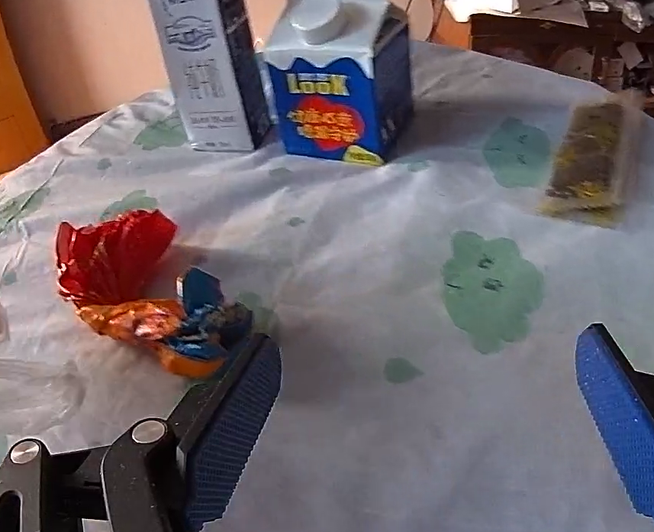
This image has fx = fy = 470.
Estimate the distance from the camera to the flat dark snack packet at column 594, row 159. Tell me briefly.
22.3 cm.
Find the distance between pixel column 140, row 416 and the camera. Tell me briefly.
It's about 19.0 cm away.
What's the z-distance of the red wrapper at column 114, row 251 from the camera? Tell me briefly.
23.2 cm from the camera.
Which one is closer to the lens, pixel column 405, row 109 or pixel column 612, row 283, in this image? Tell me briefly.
I'd say pixel column 612, row 283.
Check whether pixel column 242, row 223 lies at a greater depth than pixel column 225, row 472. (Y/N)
Y
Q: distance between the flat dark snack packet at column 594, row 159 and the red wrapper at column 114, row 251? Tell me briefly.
roughly 26.4 cm
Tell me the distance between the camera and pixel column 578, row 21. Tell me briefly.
About 97.7 cm from the camera.
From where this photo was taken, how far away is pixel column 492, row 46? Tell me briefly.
Close to 108.5 cm.
